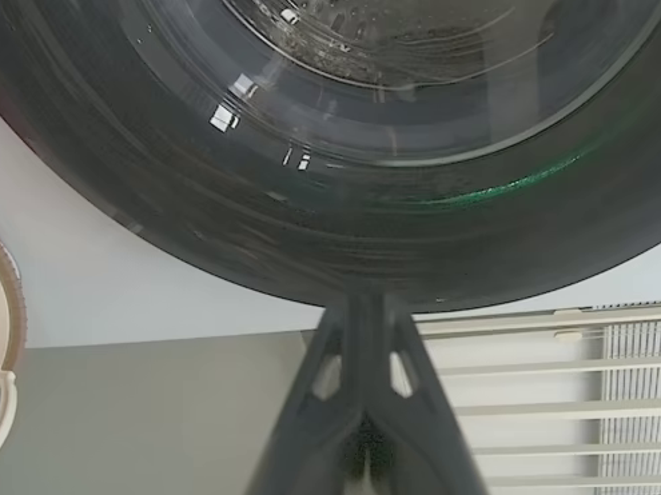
Between pixel (644, 35) and pixel (315, 259), the object deeper in the scene is pixel (315, 259).
The estimated depth of pixel (144, 447) from the camera is 0.94 m.
The camera sees pixel (462, 271) at a depth of 0.41 m.
Pixel (486, 263) has a depth from the camera of 0.40 m.
Comparing pixel (271, 256) and pixel (72, 374), the more distant object is pixel (72, 374).
